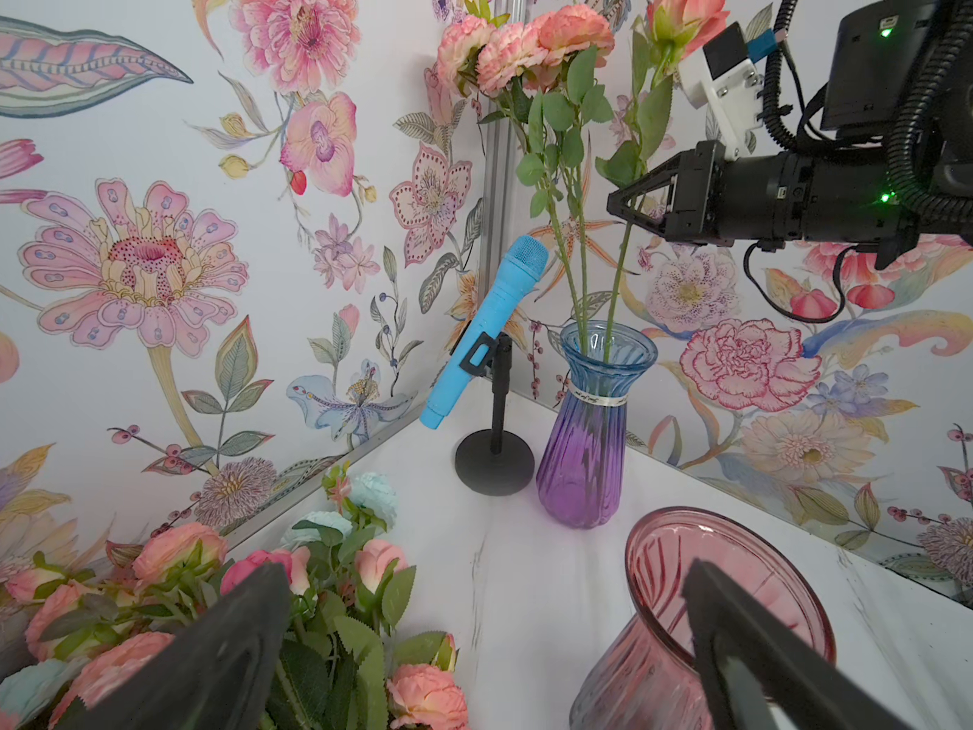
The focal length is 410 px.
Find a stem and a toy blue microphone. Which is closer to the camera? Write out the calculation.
Stem: pixel (159, 353), depth ≈ 36.7 cm
Toy blue microphone: pixel (520, 272), depth ≈ 43.8 cm
Depths: 36.7 < 43.8
Answer: stem
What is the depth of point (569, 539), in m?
0.488
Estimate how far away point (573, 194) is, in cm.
43.8
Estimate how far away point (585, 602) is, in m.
0.425
